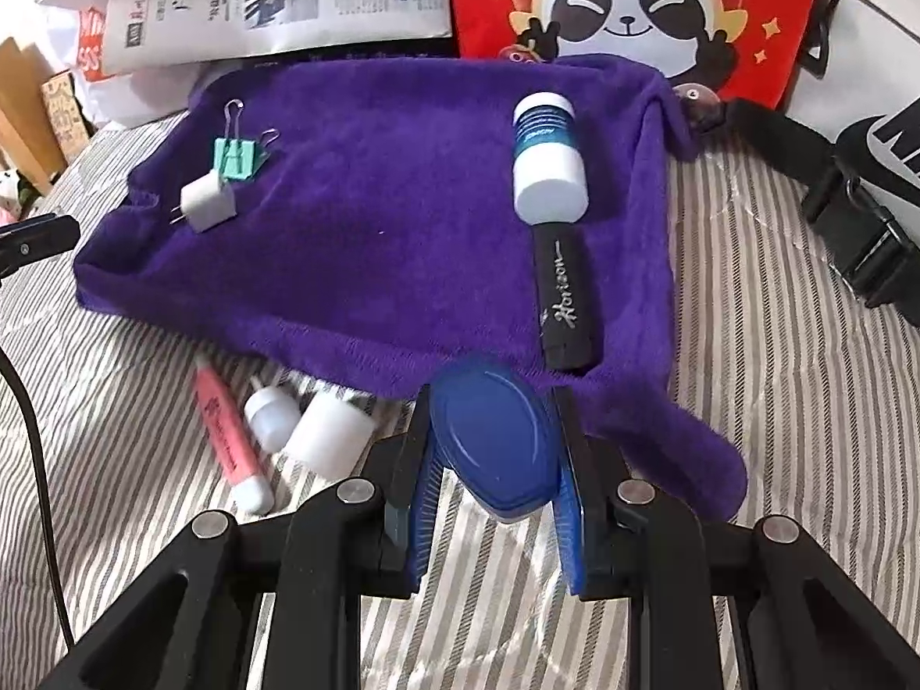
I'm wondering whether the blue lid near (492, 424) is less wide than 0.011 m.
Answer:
No.
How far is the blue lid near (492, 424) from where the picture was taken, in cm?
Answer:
9.4 cm.
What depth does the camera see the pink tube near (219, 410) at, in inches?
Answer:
7.5 in.
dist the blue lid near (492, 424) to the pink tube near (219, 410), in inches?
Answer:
6.4 in.
